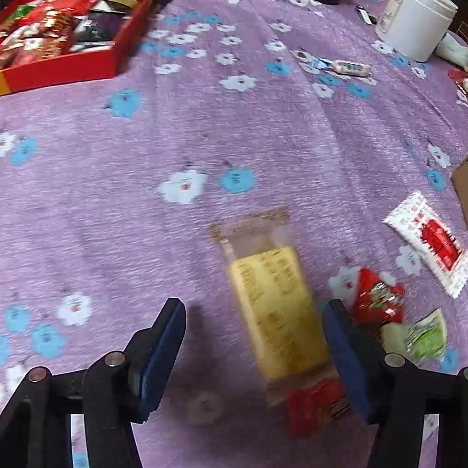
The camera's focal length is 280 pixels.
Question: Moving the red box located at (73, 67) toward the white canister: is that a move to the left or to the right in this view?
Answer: right

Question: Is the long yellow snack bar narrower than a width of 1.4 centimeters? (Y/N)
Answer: N

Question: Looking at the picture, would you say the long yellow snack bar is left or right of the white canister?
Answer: left

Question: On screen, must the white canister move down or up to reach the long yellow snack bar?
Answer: down

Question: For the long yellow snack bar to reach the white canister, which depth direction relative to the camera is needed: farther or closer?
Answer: farther

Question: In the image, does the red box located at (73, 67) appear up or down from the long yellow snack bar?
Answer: up

